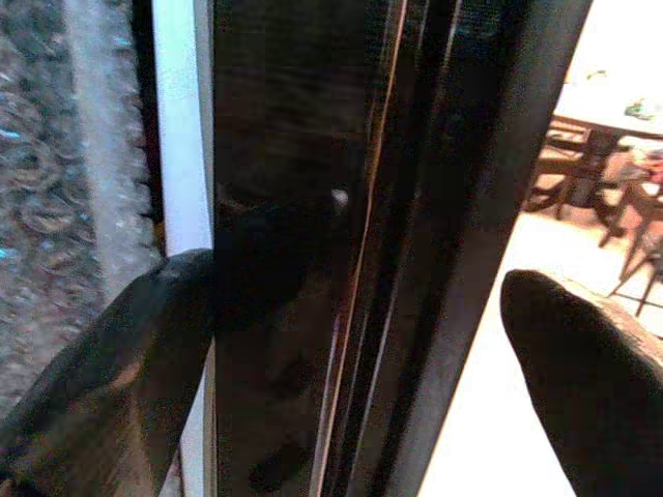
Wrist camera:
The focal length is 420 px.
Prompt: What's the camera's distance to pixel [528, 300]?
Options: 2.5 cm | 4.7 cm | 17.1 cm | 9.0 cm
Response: 9.0 cm

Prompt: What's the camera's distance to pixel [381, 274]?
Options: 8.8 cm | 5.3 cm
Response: 8.8 cm

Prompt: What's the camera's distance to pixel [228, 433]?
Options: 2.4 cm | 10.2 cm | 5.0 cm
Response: 10.2 cm

